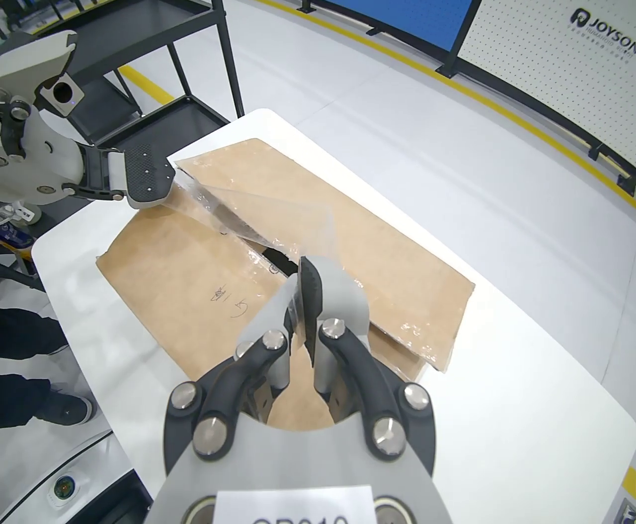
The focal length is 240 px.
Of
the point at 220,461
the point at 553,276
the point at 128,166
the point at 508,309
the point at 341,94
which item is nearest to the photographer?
the point at 220,461

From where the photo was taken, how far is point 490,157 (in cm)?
143.3

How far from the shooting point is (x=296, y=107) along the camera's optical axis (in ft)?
5.059

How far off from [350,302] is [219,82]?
76.31 inches

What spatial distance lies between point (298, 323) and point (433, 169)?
5.089 ft

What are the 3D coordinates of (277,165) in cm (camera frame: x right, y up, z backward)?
(-4.3, 11.1, -28.9)

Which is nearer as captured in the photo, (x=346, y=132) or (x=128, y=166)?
(x=128, y=166)

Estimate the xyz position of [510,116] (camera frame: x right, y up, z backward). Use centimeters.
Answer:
(140.0, 100.5, -159.1)

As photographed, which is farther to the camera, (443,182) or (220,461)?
(443,182)

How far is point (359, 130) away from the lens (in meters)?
1.481

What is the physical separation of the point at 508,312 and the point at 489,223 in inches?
42.28

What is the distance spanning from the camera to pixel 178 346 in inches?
7.82

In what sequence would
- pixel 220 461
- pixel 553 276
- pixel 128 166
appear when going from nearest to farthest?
pixel 220 461 < pixel 128 166 < pixel 553 276

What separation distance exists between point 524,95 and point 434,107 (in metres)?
0.686

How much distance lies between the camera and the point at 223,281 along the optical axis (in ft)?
0.703

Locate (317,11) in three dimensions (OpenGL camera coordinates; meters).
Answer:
(0.048, 2.358, -2.136)

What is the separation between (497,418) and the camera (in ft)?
1.078

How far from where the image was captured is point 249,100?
5.057 feet

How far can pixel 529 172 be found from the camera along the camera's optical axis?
139.1 centimetres

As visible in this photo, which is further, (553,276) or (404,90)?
(404,90)

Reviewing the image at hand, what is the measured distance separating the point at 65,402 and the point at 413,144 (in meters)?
1.893

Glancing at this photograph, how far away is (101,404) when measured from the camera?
1.073ft

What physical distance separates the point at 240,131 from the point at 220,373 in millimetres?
597
